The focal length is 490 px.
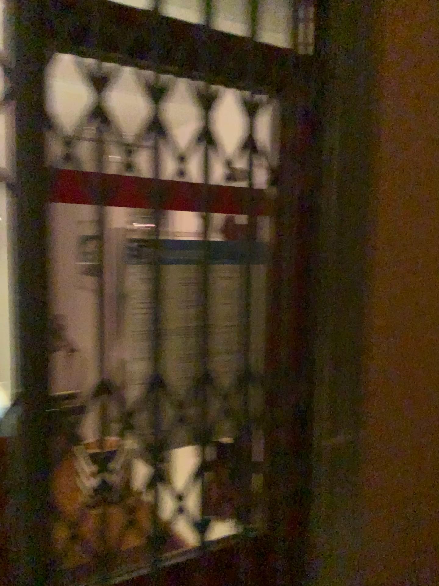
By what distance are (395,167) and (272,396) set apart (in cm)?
78

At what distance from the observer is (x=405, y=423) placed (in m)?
1.59

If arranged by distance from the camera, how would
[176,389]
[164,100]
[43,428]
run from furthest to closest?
[164,100]
[176,389]
[43,428]

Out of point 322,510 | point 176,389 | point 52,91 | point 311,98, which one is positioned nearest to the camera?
point 52,91

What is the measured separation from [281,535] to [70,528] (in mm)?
736

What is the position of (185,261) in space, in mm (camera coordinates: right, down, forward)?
(-90, -69, 1312)

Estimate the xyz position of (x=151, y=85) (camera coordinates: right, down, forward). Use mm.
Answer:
(-246, -732, 1773)

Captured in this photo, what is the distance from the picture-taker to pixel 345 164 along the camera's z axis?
1.38 metres

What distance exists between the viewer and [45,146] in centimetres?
103

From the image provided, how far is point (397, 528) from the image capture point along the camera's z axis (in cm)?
160

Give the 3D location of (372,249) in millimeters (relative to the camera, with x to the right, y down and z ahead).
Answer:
(451, -108, 1430)

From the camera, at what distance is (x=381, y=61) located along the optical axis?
138 centimetres

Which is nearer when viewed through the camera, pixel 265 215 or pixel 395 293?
pixel 265 215

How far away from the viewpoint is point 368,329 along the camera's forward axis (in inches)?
56.6

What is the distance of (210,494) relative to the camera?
1.29 meters

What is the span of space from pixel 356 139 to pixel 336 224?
24 cm

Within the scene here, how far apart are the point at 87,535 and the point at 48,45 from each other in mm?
1071

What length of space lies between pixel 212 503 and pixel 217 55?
3.84 ft

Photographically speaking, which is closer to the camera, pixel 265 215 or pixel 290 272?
pixel 265 215

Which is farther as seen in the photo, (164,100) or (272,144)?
(164,100)

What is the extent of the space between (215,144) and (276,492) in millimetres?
1365

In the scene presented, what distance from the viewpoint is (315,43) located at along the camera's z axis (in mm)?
1418

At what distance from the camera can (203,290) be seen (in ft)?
4.56
